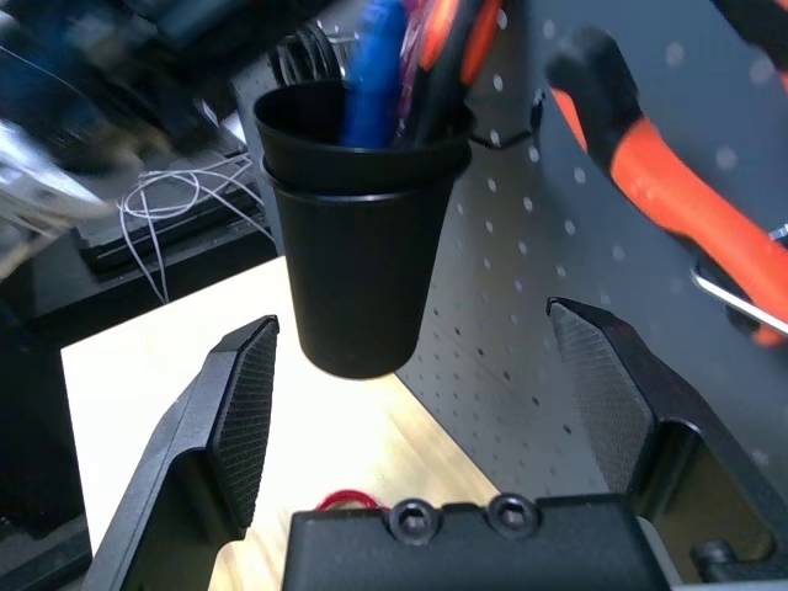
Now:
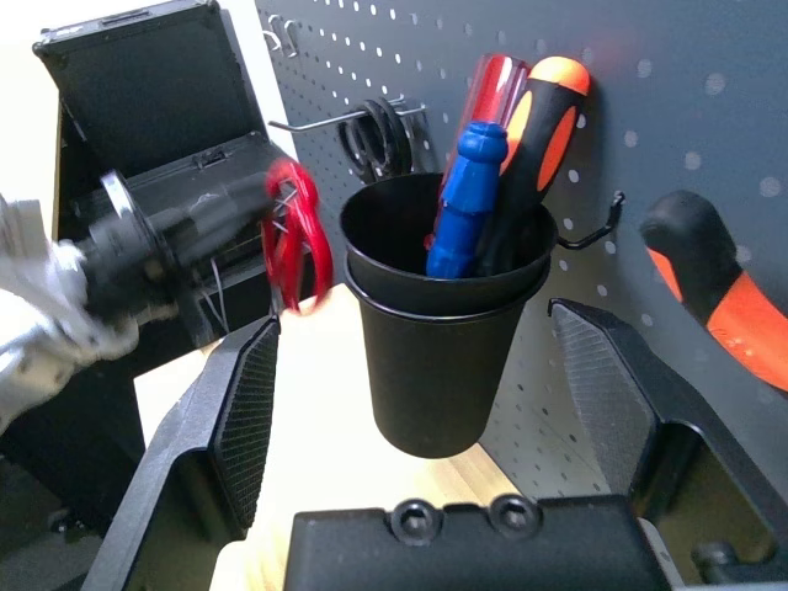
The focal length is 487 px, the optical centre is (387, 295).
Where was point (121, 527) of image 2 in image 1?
on the gripper
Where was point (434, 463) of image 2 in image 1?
[374, 420]
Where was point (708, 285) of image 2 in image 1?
[609, 122]
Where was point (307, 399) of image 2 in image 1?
hidden
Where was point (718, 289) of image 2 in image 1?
[619, 129]
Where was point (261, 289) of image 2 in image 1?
[204, 265]
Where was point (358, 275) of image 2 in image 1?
[270, 162]
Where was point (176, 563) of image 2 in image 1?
on the gripper
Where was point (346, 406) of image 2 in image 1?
[286, 369]
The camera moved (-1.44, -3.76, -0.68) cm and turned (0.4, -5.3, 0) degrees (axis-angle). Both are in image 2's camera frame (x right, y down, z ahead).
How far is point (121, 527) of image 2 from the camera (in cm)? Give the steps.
Match in image 1: it moves with the camera, so can't triangulate
Estimated depth ≈ 6.8 cm
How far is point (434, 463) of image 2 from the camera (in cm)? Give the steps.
Match in image 1: (374, 420)
Lens distortion: small
Without the rotation = (374, 420) rotated by (-0.4, 5.3, 0) degrees = (419, 424)
Parallax in y = 424 - 463 = -39 px
Pixels from centre = 424 - 295 = 129 px
Depth = (focal length · move down - pixels from centre · move ahead) / parallax = (487 · (-3.76) - 129 · (-0.68)) / (-39) = (-1831.12 - (-87.72)) / (-39) = -1743.4 / (-39) = 44.7 cm
